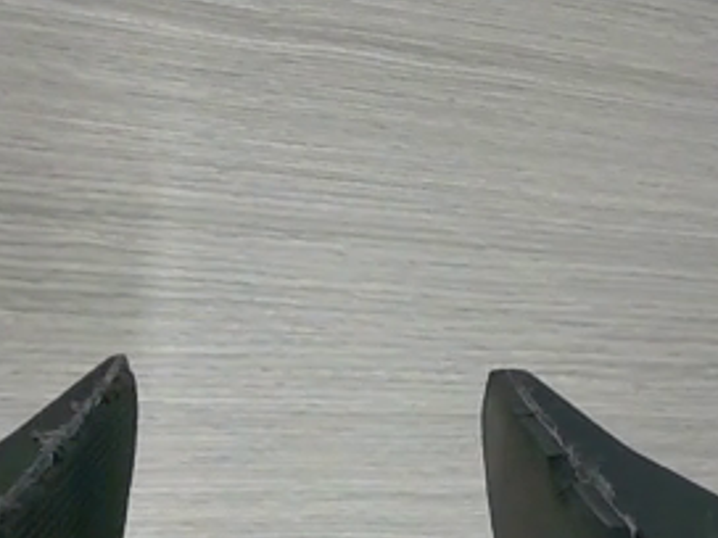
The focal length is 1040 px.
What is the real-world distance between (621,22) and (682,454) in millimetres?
166

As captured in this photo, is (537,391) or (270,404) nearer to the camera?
(537,391)

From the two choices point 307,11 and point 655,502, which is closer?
point 655,502

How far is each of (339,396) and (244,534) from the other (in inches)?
2.17

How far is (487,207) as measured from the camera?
366mm

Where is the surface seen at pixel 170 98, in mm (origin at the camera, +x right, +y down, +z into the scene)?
(-60, -54, 326)

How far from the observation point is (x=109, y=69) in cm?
31.9

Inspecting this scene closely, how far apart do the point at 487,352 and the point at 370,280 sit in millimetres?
51

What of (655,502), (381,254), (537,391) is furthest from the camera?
(381,254)

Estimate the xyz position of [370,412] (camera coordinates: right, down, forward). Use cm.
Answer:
(0.4, 4.9, 35.6)

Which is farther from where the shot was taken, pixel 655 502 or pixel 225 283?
pixel 225 283

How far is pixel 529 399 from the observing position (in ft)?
0.427

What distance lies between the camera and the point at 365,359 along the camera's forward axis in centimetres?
35.4

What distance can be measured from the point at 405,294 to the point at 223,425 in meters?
0.076

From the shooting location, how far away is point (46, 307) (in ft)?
1.038

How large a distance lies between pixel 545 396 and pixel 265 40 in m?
0.228

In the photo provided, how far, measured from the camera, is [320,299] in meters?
0.347

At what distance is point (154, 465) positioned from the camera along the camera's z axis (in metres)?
0.331

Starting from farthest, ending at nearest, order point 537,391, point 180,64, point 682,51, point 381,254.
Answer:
1. point 682,51
2. point 381,254
3. point 180,64
4. point 537,391

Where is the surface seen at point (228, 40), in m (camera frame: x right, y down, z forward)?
(-0.042, -0.073, 0.331)

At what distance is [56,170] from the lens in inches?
12.41

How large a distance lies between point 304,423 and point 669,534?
266mm

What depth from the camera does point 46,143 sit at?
313 millimetres
